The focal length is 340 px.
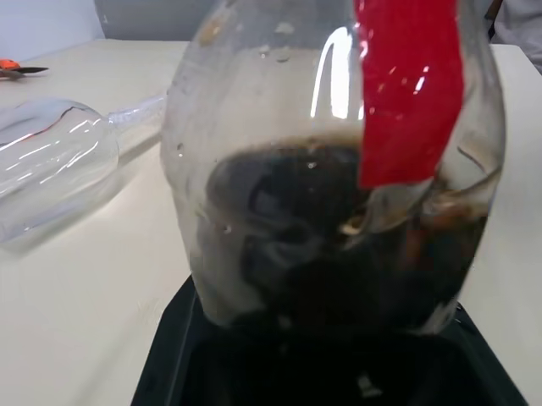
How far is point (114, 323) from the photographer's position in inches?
6.41

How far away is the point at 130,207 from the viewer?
0.238 m

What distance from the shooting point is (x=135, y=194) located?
0.250 meters

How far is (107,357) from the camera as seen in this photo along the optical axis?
149mm

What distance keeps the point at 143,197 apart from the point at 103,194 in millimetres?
31

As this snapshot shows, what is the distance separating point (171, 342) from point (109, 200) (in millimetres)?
211

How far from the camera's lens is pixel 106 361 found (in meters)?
0.148

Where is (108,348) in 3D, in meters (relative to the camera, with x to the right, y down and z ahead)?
(-0.075, 0.067, 0.153)

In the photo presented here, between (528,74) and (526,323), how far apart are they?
1.266 feet

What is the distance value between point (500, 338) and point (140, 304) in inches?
6.72

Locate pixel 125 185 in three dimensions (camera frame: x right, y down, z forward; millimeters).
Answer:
(-113, -14, 260)

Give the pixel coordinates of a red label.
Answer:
[408, 85]

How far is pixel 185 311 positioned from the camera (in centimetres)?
6.4

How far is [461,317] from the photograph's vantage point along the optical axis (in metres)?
0.089

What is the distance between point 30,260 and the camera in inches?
7.80

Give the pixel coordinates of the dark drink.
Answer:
(339, 255)
